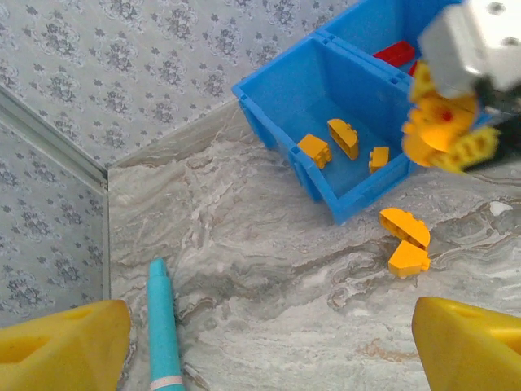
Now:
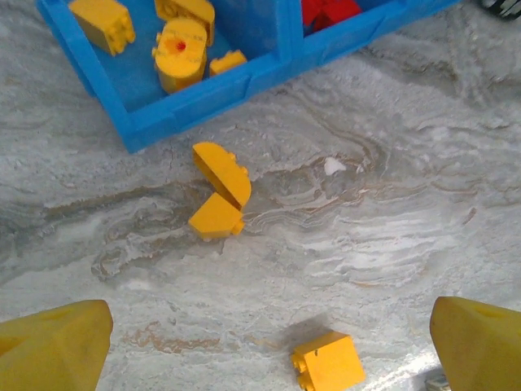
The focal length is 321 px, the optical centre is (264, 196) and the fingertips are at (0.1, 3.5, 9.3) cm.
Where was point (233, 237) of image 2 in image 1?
[423, 273]
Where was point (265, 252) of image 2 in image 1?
[454, 283]
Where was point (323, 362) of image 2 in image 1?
out of view
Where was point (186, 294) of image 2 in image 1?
[395, 318]
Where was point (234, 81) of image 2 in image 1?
[399, 165]
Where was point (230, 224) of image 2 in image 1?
[420, 260]
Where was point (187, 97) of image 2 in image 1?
[370, 182]
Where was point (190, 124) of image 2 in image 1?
[373, 199]
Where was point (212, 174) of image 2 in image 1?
[398, 228]
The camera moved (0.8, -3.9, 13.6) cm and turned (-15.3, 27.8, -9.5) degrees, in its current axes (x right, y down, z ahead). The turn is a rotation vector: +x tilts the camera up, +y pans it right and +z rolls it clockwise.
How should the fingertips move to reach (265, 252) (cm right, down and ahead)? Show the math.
Match in image 1: (454, 283)
Lens distortion: small
Corrected for the turn = (454, 283) rotated by (15.3, -27.8, 9.5) degrees = (269, 202)
Shift in y = 202 - 252 = -50 px
Pixels from centre = 202 - 196 = 6 px
Depth = (focal length * move down - pixels from centre * move ahead) / shift = (321 * (-3.9) - 6 * 13.6) / (-50) = (-1251.9 - 81.6) / (-50) = -1333.5 / (-50) = 26.7 cm
Right of the camera = (x - centre x) * depth / focal length = (265 - 264) * 26.7 / 321 = 0.1 cm
Down from the camera = (y - centre y) * depth / focal length = (252 - 196) * 26.7 / 321 = 4.7 cm
From the fingertips = (right, down, depth) - fingertips = (0.1, 4.7, 26.7) - (0.1, 3.5, 9.3) = (0.0, 1.2, 17.4) cm
Between the fingers? no
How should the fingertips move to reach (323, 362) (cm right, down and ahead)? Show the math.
Match in image 1: out of view, so can't triangulate
Estimated depth ~ 22.6 cm
Right of the camera = (x - centre x) * depth / focal length = (323 - 264) * 22.6 / 321 = 4.2 cm
Down from the camera = (y - centre y) * depth / focal length = (362 - 196) * 22.6 / 321 = 11.7 cm
From the fingertips = (right, down, depth) - fingertips = (4.2, 11.7, 22.6) - (0.1, 3.5, 9.3) = (4.1, 8.2, 13.3) cm
Between the fingers? no
